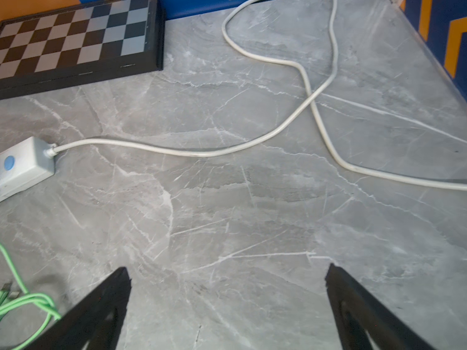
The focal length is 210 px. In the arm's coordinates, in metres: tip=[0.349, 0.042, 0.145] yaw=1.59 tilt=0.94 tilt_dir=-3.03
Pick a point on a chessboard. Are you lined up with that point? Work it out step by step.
Chessboard: pixel (66, 39)
Going straight down, the gripper lands at: (246, 276)
Offset right in the image ~ -0.291 m
Offset up in the image ~ 0.328 m
Image right, in the arm's axes = (cos(yaw), sin(yaw)) = (cos(1.59), sin(1.59)) = (-0.019, 1.000)
Image up, in the arm's axes = (-sin(yaw), cos(yaw)) = (-1.000, -0.019)
Move = offset right * image right + offset up * image up = -0.291 * (-0.019, 1.000) + 0.328 * (-1.000, -0.019) = (-0.322, -0.297) m
Goal = tip + move = (0.349, 0.042) + (-0.322, -0.297) = (0.027, -0.255) m
Distance to move = sqrt((-0.322)**2 + (-0.297)**2) = 0.438 m
Lined up (within 0.02 m)? 0.438 >= 0.02, so no
